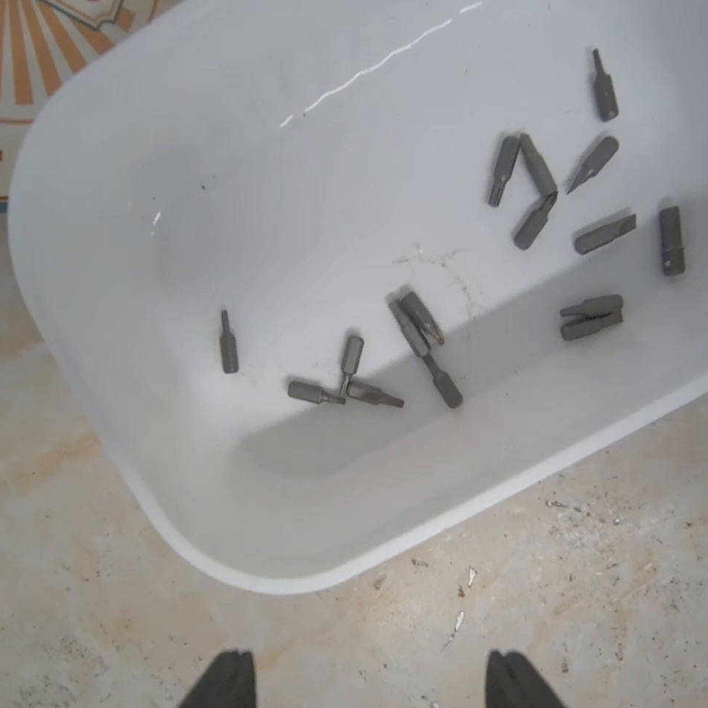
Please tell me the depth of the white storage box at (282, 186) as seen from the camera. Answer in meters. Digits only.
0.201

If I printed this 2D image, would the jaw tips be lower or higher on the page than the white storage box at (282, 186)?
lower

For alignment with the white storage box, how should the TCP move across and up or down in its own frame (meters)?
left by 0.027, up by 0.061

